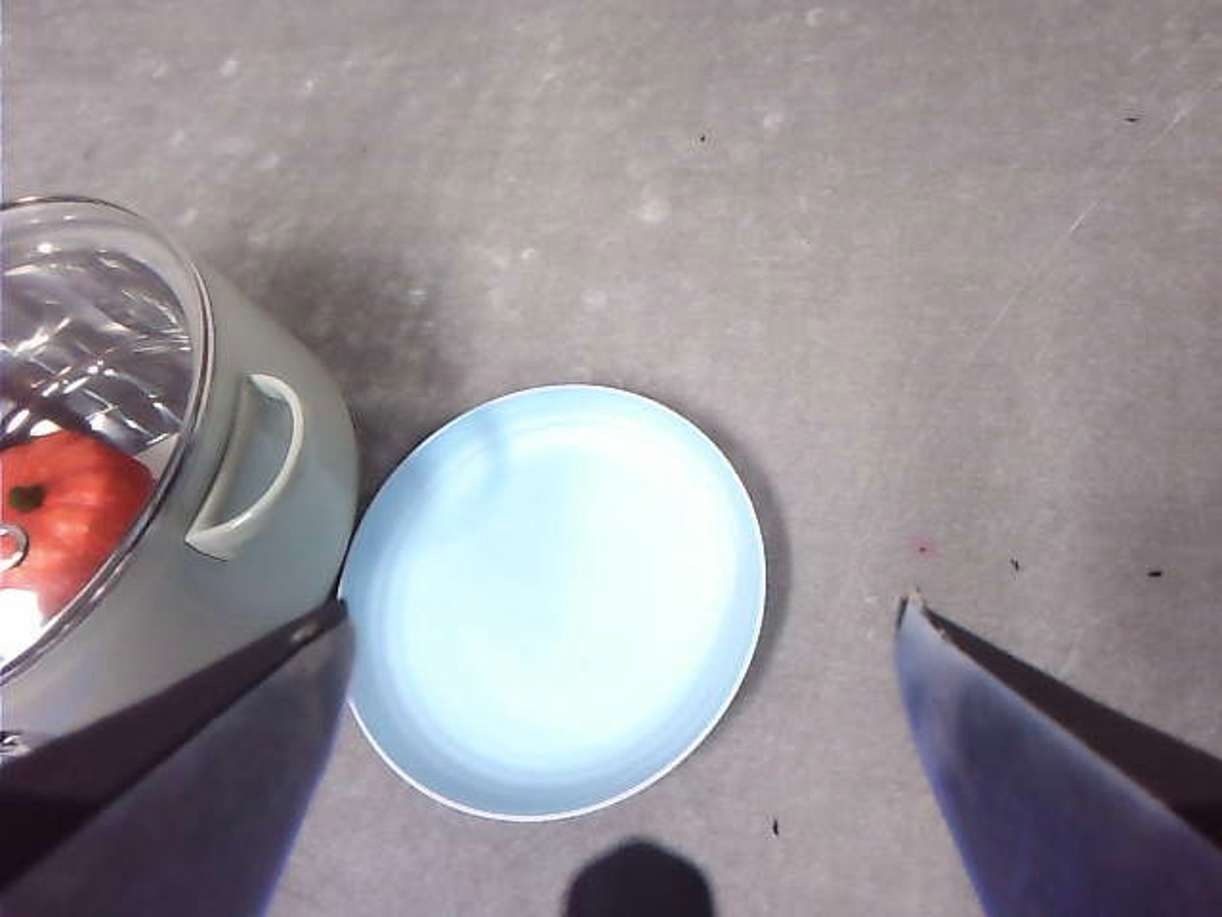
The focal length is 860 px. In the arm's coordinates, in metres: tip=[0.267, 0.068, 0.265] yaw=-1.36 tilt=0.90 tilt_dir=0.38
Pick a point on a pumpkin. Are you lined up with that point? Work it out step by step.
Pumpkin: pixel (67, 509)
Spot straight below the gripper: (743, 820)
Offset right in the image ≈ -0.265 m
Offset up in the image ≈ 0.112 m
Image right, in the arm's axes = (cos(yaw), sin(yaw)) = (cos(-1.36), sin(-1.36)) = (0.209, -0.978)
Image up, in the arm's axes = (-sin(yaw), cos(yaw)) = (0.978, 0.209)
Move = offset right × image right + offset up × image up = -0.265 × (0.209, -0.978) + 0.112 × (0.978, 0.209) = (0.054, 0.283) m
Target = tip + move = (0.267, 0.068) + (0.054, 0.283) = (0.321, 0.351) m
Distance to move = √(0.054² + 0.283²) = 0.288 m
Lined up (within 0.02 m)? 0.288 ≥ 0.02, so no
